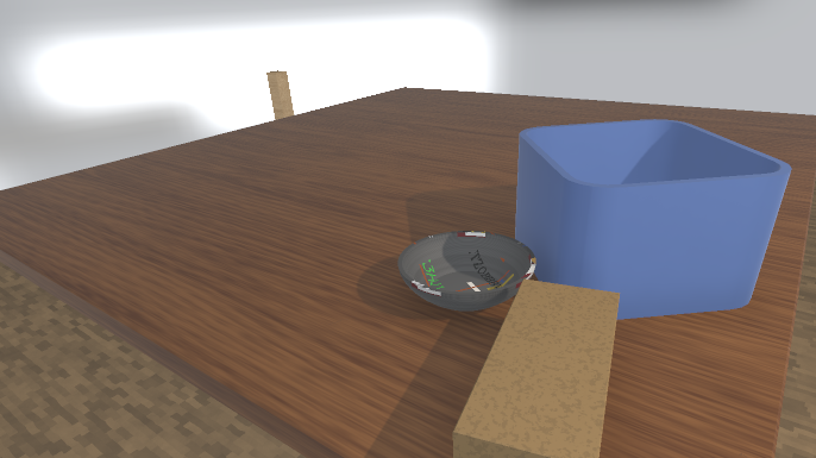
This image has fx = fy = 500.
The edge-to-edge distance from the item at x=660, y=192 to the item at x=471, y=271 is 1.2cm.
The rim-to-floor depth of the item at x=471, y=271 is 3.2cm.
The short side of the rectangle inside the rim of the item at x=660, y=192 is 17.1cm.
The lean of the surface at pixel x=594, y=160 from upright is 0 deg.
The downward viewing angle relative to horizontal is 24 deg.
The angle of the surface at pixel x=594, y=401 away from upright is 90 deg.
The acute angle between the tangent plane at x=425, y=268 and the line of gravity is 46 deg.
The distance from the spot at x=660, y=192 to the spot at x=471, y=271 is 19.3cm.
